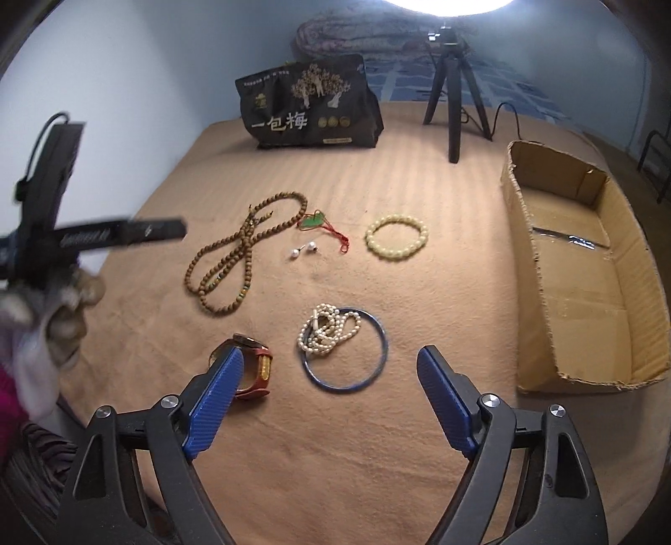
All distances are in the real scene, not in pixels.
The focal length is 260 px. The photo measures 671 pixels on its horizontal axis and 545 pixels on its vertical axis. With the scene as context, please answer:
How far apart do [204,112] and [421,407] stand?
2.627ft

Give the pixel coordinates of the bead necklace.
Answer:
[235, 260]

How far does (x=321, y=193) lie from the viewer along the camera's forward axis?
12.43 inches

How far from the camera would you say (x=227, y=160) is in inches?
17.49

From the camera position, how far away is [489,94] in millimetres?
468

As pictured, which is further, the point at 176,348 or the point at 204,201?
the point at 204,201

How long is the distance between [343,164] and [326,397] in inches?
11.87

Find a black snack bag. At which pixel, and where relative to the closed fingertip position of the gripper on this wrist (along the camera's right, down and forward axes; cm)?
(310, 105), offset (-3.1, -30.7, 20.8)

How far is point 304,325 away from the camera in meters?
0.222

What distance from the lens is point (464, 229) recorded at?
0.784 feet

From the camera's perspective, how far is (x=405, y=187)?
11.45 inches

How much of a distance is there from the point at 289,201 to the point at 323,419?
10.11 inches

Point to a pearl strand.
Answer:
(329, 331)

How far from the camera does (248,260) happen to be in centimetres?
27.6

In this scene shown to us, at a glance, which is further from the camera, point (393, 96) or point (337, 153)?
point (393, 96)

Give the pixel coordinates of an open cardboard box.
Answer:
(587, 273)

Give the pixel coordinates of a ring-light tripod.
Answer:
[453,97]

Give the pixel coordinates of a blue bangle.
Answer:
[378, 356]

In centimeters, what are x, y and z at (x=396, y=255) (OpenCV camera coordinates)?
(6.2, -2.1, 23.6)

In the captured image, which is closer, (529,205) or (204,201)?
(529,205)

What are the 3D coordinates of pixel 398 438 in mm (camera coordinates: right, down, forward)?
(49, 116, 156)

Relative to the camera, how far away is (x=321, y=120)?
0.346 m

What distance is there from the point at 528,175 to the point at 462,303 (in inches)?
7.97
